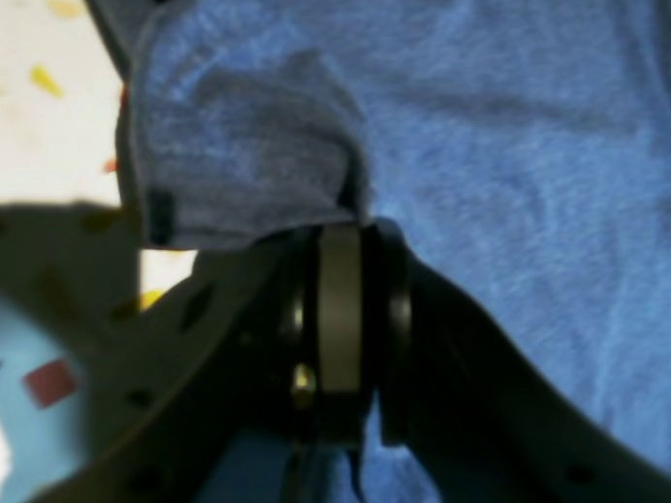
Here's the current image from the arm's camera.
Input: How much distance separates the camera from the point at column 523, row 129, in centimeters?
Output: Looks like 24.0 cm.
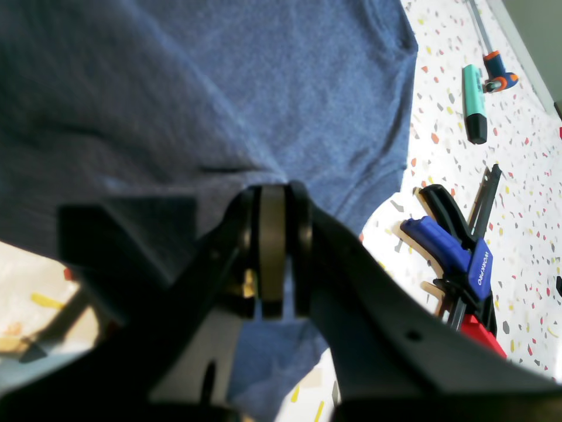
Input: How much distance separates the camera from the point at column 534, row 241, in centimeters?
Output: Looks like 45.3 cm.
